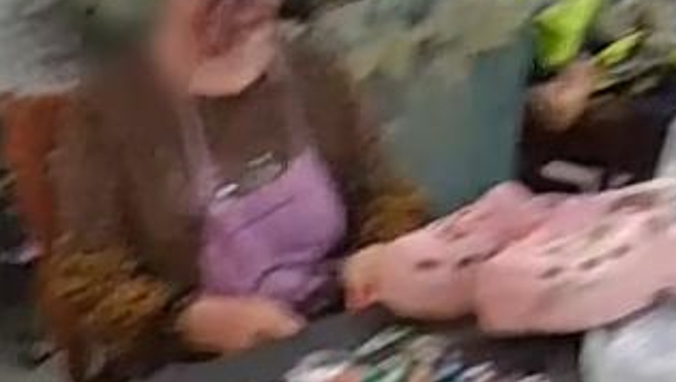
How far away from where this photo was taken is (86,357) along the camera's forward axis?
1.516 metres

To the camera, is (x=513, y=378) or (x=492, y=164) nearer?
(x=513, y=378)

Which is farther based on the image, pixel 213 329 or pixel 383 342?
pixel 213 329

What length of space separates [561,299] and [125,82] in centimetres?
78.5

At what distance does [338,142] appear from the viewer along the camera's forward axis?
1.665 metres

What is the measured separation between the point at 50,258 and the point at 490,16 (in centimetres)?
92.1

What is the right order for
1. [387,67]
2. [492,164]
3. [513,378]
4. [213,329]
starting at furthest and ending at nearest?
[492,164]
[387,67]
[213,329]
[513,378]

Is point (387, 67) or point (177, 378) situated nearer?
point (177, 378)

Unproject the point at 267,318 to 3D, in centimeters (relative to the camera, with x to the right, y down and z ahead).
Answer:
(-8.2, 14.8, 141.0)

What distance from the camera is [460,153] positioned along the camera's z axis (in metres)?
2.195

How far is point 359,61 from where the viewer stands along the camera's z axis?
196.0 cm

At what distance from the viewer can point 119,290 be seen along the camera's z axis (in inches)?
59.17

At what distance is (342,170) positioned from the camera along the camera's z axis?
1673mm

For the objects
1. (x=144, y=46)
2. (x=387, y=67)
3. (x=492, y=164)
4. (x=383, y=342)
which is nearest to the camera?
(x=383, y=342)

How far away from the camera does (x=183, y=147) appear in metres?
1.555

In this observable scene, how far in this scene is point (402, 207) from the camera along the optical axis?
5.535ft

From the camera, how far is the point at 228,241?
1.559 m

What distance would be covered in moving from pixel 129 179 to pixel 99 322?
0.589 ft

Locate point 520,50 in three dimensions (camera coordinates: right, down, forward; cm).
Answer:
(32.8, -25.4, 217.7)

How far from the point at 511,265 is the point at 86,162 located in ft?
2.131

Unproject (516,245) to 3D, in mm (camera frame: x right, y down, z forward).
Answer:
(169, 52, 1141)

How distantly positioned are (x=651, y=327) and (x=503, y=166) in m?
1.066

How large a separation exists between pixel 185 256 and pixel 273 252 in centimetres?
15.8
